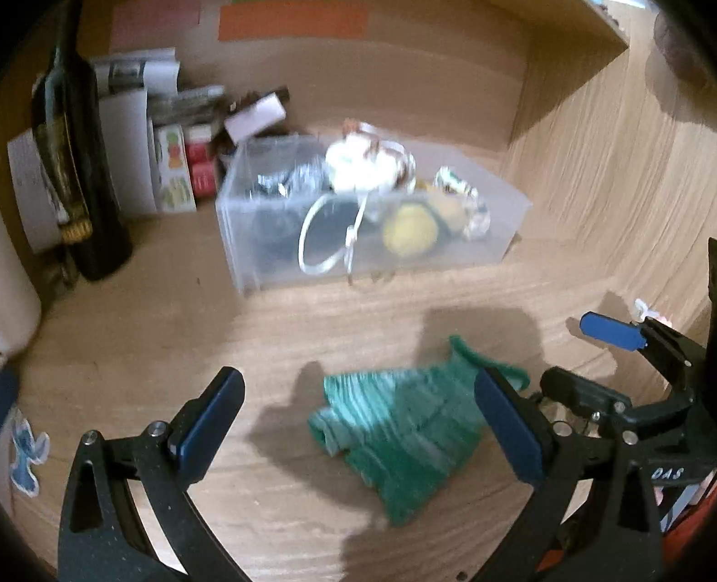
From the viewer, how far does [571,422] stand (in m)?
0.136

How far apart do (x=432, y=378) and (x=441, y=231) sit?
0.118 metres

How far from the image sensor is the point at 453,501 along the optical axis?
0.107 m

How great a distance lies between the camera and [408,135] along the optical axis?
40.8 cm

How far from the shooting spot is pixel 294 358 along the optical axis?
6.48 inches

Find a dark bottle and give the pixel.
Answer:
(73, 147)

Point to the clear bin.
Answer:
[510,233]

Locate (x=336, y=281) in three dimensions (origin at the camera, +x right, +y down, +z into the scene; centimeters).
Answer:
(-1.7, -0.7, 21.8)

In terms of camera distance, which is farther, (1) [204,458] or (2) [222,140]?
(2) [222,140]

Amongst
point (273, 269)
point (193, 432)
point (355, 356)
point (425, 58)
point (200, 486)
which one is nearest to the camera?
point (193, 432)

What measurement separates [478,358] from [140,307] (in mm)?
247

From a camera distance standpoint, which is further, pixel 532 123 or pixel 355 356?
pixel 532 123

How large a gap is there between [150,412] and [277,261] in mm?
132

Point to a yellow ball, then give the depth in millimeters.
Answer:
(410, 224), 196 millimeters

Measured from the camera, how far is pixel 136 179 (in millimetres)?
217

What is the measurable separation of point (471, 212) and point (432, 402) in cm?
14.7

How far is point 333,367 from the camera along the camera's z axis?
16.3cm

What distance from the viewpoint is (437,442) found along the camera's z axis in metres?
0.111

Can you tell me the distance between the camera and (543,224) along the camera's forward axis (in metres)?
0.360

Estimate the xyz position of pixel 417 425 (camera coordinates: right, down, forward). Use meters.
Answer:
(0.028, 0.064, 0.120)

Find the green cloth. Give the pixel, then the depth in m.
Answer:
(401, 433), 0.118 m
